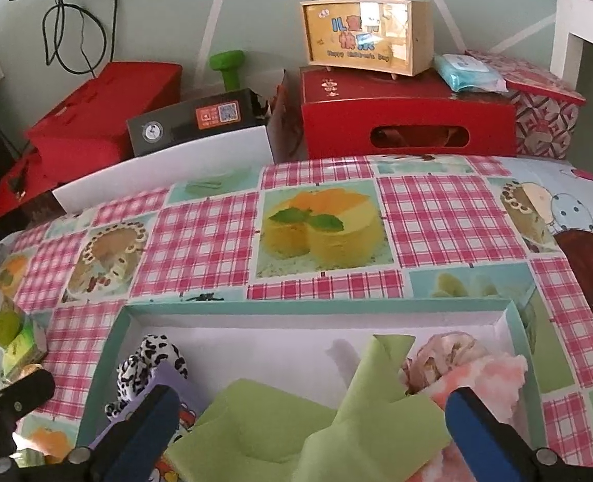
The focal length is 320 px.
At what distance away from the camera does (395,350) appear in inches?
5.52

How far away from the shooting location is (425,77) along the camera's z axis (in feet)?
1.51

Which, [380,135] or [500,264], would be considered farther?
[380,135]

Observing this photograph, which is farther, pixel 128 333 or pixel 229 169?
pixel 229 169

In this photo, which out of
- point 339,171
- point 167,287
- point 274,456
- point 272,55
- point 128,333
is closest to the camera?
point 274,456

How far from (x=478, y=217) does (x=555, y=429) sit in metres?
0.20

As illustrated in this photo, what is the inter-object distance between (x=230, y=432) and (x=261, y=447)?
2.0 cm

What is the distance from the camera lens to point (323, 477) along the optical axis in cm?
10.9

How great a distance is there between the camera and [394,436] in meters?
0.12

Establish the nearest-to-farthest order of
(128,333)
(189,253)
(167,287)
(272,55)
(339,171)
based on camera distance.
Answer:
(128,333) < (167,287) < (189,253) < (339,171) < (272,55)

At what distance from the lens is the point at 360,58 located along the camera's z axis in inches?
18.36

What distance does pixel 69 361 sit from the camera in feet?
0.77

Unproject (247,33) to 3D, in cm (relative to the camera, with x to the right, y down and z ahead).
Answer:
(-10.4, -43.6, 55.5)

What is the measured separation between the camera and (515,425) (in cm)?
13.3

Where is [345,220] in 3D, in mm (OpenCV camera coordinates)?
(44, -19, 290)

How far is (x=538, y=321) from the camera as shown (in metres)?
0.19

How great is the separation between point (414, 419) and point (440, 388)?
2.3 centimetres

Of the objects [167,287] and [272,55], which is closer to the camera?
[167,287]

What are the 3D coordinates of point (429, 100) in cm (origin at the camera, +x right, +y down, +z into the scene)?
(18.3, -20.8, 39.7)

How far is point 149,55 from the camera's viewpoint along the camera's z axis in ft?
1.88

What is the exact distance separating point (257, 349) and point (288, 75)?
59.1 centimetres

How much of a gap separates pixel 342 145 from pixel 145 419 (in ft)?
1.36

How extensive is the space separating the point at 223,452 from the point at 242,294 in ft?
0.42
